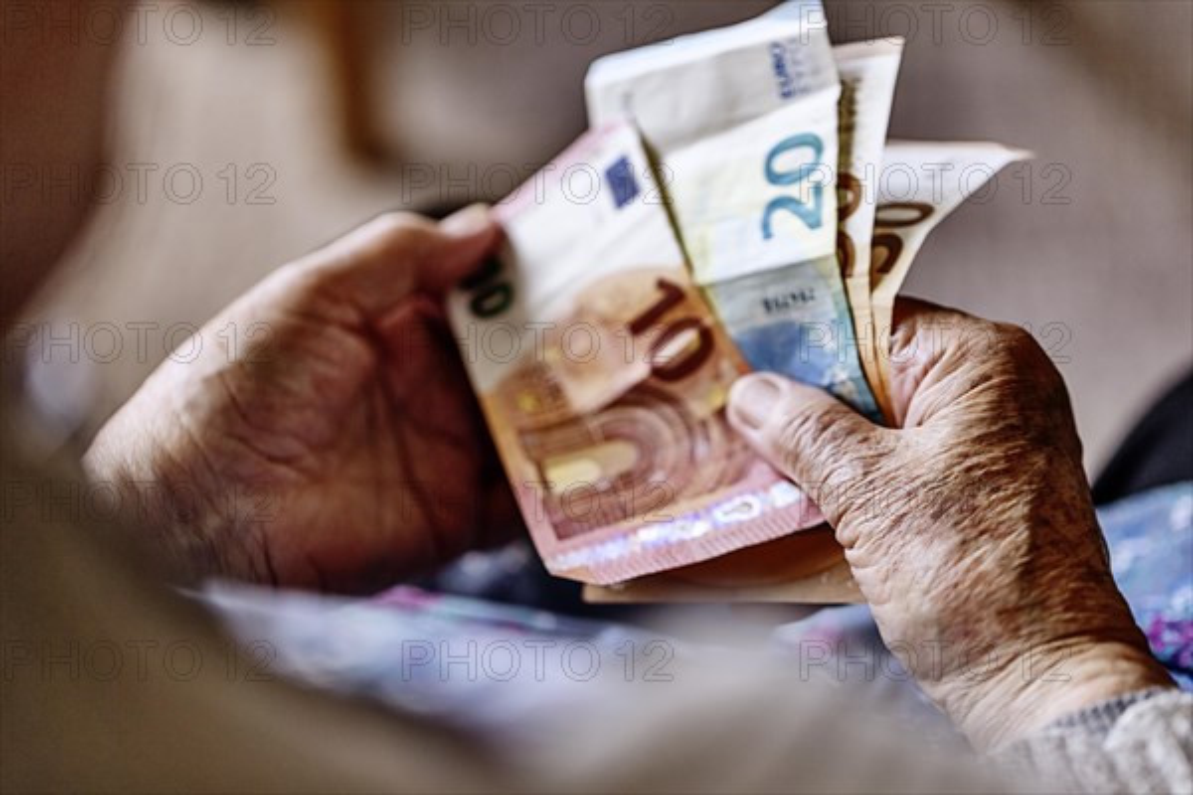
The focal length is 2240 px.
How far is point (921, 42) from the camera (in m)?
0.571
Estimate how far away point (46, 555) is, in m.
0.382
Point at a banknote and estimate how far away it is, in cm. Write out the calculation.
Position in the image: (613, 378)
Edges: (545, 171), (673, 565)
Span in pixels = √((673 − 545)² + (565 − 171)²) = 414 px
Actual span ≈ 11.8 cm
Distance from the camera = focal length × actual span / span in pixels = 2240 × 11.8 / 414 = 63.8 cm
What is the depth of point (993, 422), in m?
0.505
